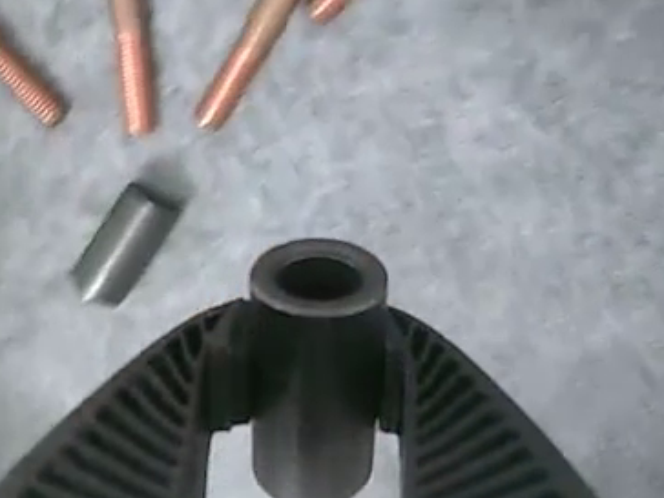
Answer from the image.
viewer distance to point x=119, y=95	25 cm
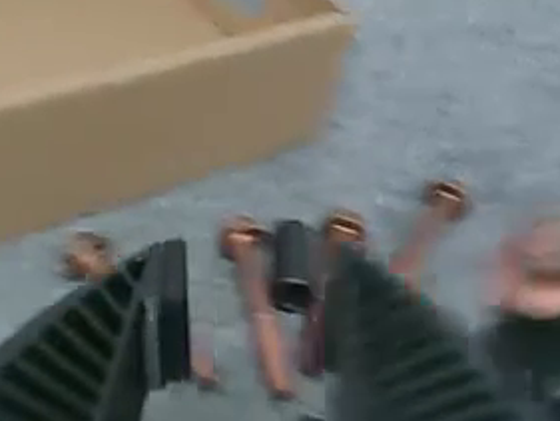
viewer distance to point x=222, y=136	37 cm
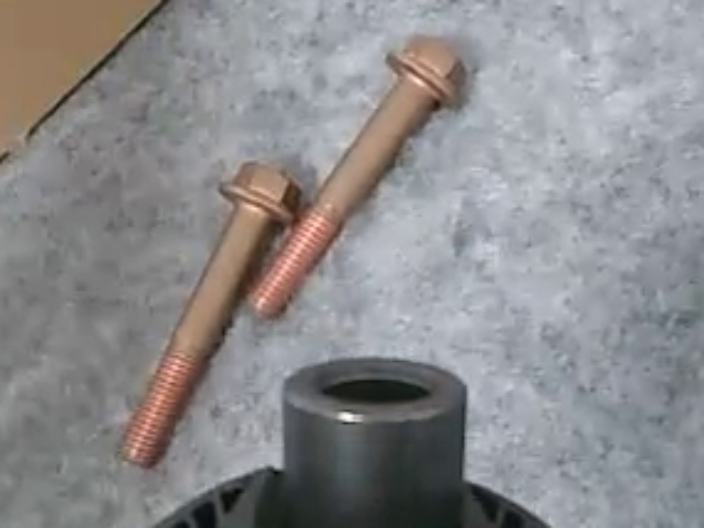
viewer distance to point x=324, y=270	27 cm
